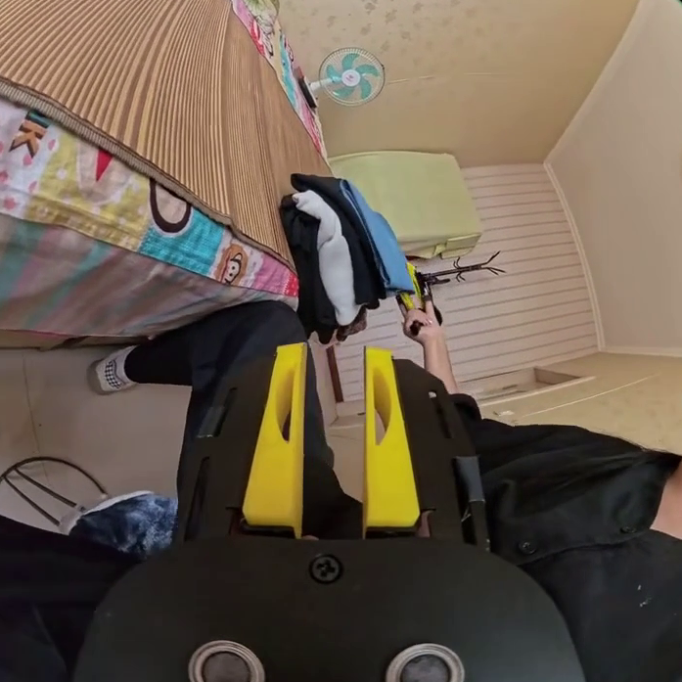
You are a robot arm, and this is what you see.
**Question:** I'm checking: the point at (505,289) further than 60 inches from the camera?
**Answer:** yes

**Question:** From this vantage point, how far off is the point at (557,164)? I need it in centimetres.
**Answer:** 194.0 centimetres

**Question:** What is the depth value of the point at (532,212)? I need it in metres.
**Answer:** 2.192 metres

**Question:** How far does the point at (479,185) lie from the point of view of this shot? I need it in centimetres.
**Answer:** 227.8 centimetres

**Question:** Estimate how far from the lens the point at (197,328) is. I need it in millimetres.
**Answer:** 480 millimetres

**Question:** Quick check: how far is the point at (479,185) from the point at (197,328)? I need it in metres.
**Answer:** 2.848 metres

